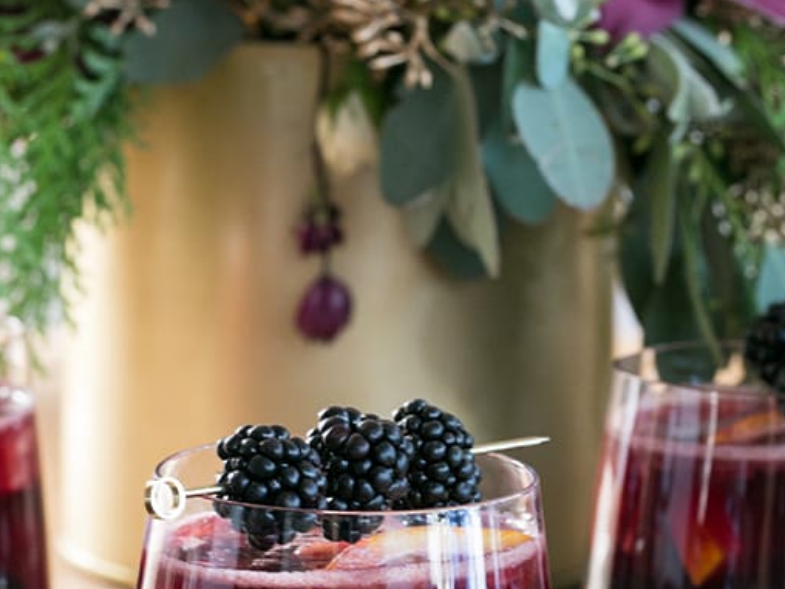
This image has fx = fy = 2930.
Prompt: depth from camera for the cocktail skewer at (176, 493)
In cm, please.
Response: 60.3 cm

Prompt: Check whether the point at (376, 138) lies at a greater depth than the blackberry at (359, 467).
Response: yes

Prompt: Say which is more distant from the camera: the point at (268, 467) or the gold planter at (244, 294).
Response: the gold planter at (244, 294)

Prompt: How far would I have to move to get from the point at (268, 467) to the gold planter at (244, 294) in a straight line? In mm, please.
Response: 270 mm

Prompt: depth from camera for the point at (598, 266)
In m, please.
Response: 0.899 m

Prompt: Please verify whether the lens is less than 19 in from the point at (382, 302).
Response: no

